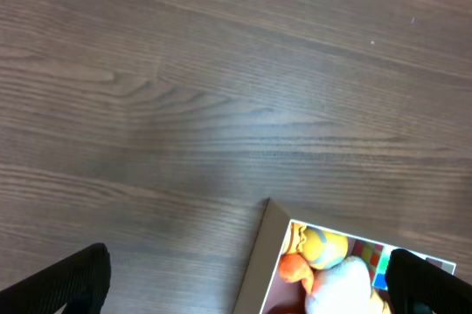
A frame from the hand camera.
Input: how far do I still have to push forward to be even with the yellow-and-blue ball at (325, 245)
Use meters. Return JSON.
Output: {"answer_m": 0.165}
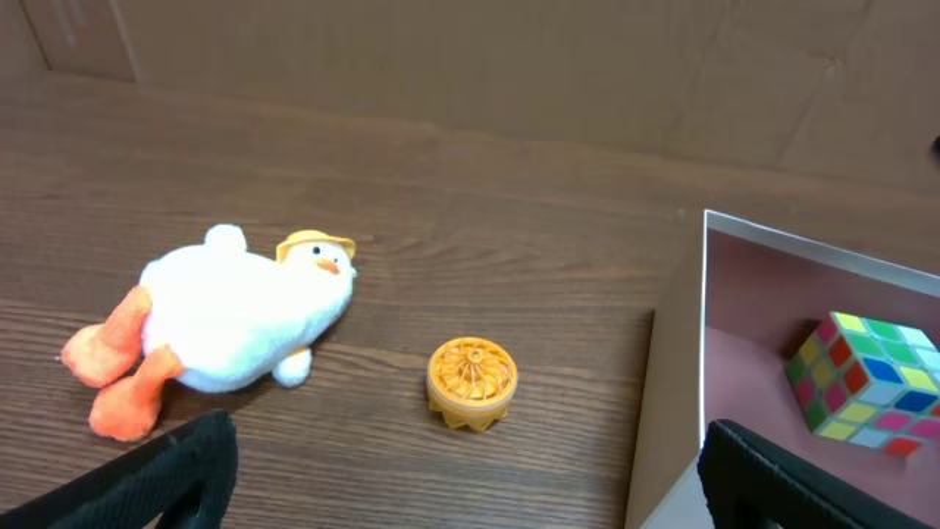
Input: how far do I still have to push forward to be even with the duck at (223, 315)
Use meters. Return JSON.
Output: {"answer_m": 0.129}
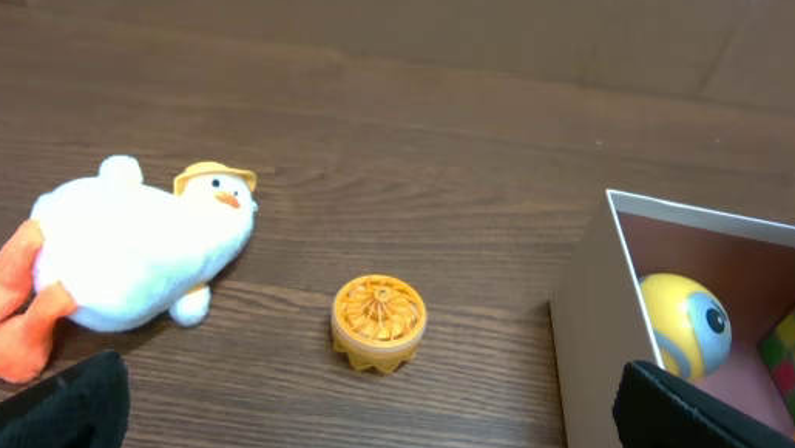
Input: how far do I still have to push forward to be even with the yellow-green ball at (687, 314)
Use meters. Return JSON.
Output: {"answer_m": 0.132}
